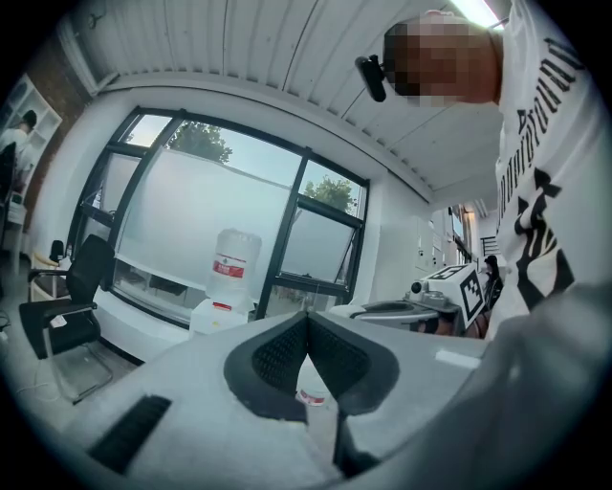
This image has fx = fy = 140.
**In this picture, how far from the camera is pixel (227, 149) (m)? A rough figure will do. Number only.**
1.3

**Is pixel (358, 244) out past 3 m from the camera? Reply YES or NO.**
NO

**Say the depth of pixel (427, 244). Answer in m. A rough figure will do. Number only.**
1.1

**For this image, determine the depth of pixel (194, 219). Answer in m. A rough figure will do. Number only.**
1.2

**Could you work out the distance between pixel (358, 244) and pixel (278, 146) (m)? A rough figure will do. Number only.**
1.5

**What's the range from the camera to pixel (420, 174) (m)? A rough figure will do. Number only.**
1.7

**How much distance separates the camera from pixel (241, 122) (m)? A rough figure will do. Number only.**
1.3

